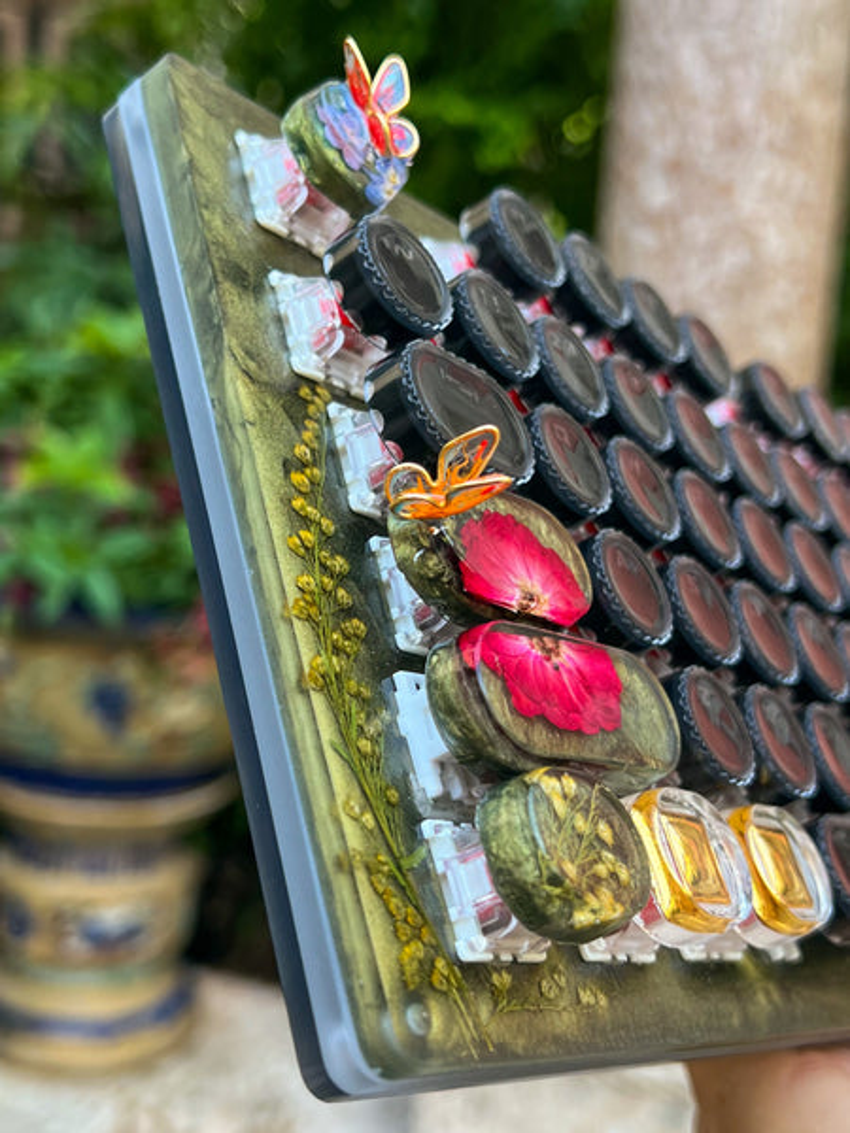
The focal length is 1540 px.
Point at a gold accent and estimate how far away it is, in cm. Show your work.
Position in the image: (682, 869)
Opposite edges: (645, 792), (713, 931)
Apparent size = √((713 - 645)² + (931 - 792)²) = 155 px
Physical size ≈ 2.0 cm
Depth = focal length · physical size / apparent size = 1540 · 2.0 / 155 = 19.9 cm
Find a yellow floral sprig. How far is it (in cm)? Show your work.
Position in the image: (361, 718)
Opposite edges: (299, 389), (475, 1052)
Apparent size = √((475 - 299)² + (1052 - 389)²) = 686 px
Physical size ≈ 8.4 cm
Depth = focal length · physical size / apparent size = 1540 · 8.4 / 686 = 18.9 cm
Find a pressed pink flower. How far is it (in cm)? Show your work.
Position in the image: (550, 675)
Opposite edges: (463, 633), (620, 712)
Apparent size = √((620 - 463)² + (712 - 633)²) = 176 px
Physical size ≈ 2.2 cm
Depth = focal length · physical size / apparent size = 1540 · 2.2 / 176 = 19.3 cm
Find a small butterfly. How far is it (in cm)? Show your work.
Position in the image: (448, 480)
Opposite edges: (390, 508), (497, 442)
Apparent size = √((497 - 390)² + (508 - 442)²) = 126 px
Physical size ≈ 1.5 cm
Depth = focal length · physical size / apparent size = 1540 · 1.5 / 126 = 18.3 cm
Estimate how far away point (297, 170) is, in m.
0.222
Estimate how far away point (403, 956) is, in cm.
17.7
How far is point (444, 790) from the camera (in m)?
0.190
